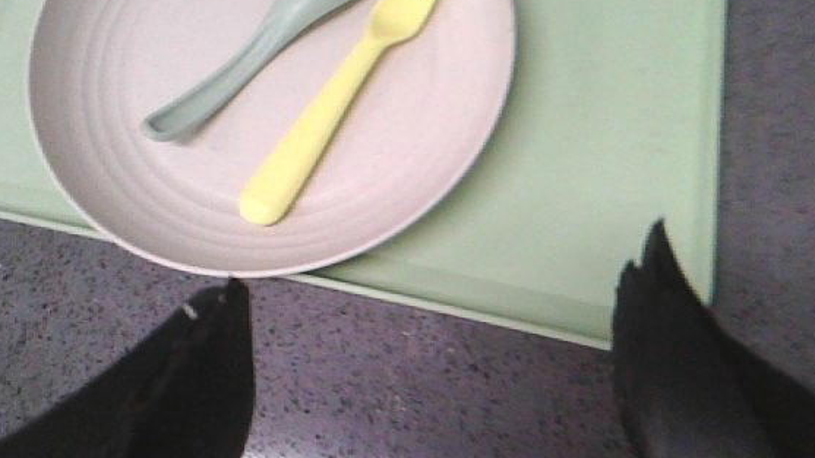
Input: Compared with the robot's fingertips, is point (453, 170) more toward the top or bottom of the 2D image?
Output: Top
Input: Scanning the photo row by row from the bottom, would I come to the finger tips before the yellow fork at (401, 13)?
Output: Yep
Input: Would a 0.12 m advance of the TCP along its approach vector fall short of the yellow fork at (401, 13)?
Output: Yep
